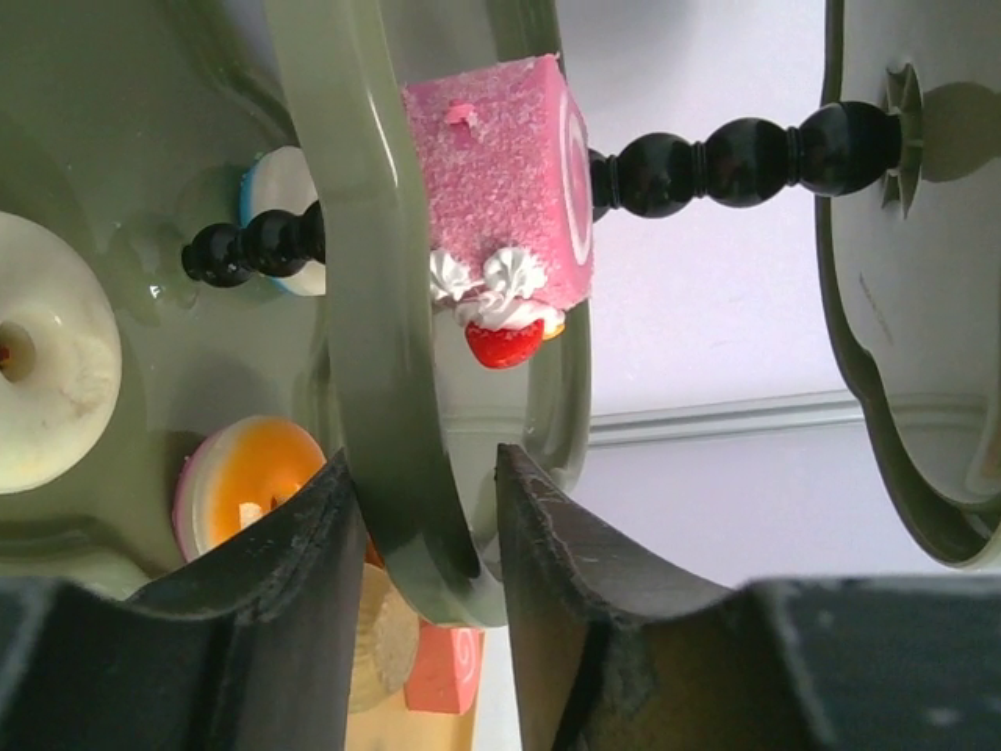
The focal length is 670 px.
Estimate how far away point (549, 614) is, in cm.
7.2
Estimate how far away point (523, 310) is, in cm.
13.8
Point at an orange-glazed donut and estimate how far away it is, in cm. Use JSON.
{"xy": [257, 460], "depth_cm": 24.0}
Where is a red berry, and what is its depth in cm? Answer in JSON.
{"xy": [505, 348], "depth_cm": 14.3}
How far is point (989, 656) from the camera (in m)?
0.032
